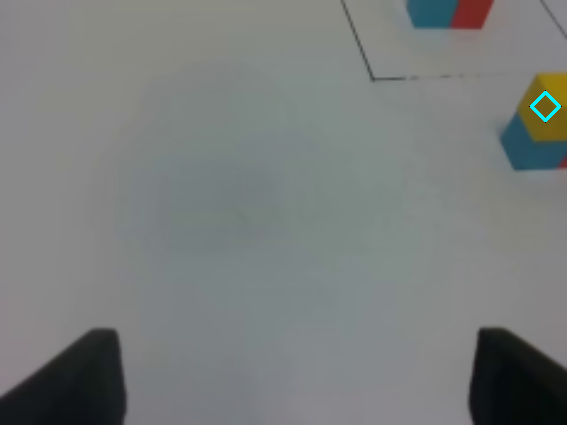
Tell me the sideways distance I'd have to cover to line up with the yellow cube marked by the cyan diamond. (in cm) right 21.6 cm
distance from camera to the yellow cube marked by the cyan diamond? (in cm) around 36.6 cm
